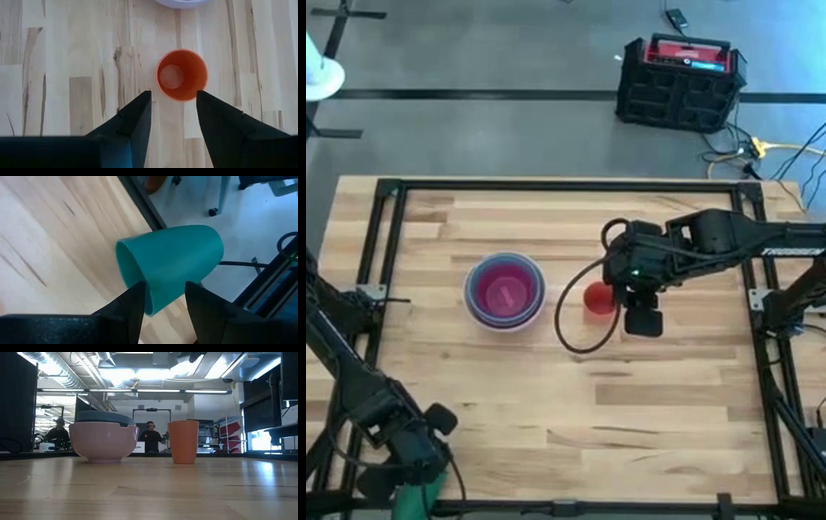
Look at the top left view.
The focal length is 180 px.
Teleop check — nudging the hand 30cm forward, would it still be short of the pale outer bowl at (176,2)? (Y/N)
N
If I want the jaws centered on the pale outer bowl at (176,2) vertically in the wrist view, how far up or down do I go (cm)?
5.5cm up
